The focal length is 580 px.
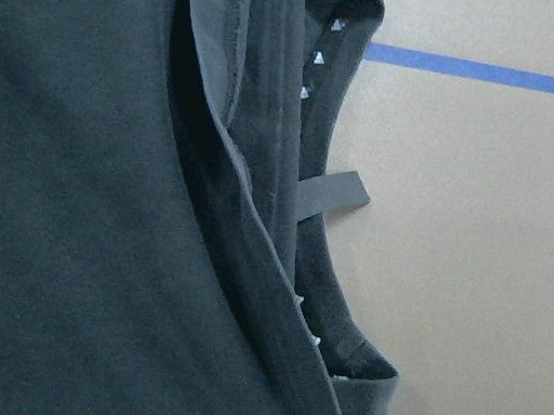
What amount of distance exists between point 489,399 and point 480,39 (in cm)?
18.5

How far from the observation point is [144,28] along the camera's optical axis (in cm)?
24.0

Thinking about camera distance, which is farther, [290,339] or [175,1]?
[175,1]

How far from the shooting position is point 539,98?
0.30m

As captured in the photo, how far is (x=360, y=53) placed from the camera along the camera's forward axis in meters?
0.28

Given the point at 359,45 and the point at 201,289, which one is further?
the point at 359,45

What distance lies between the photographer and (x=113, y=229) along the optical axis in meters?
0.22

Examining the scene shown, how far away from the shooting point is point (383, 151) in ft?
0.91

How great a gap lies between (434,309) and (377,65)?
0.12 meters

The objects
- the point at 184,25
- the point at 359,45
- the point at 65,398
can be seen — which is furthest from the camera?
the point at 359,45

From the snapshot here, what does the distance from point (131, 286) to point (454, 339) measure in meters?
0.15

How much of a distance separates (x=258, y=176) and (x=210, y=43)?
58 mm

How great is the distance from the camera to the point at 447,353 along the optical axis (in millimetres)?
260

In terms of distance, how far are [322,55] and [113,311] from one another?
15.2 centimetres

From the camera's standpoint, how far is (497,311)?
27.0 centimetres

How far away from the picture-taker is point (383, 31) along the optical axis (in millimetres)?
294

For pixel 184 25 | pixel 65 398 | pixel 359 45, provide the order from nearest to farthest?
pixel 65 398 → pixel 184 25 → pixel 359 45

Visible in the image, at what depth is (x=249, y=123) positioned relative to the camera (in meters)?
0.24

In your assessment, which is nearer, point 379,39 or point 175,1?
point 175,1

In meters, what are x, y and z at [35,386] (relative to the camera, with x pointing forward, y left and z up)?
(0.213, 0.086, -0.064)

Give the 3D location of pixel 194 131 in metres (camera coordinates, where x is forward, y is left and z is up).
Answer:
(0.234, 0.033, 0.030)

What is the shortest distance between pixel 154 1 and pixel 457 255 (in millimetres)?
177

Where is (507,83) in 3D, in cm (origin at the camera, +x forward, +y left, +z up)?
(30.2, -12.3, 6.7)
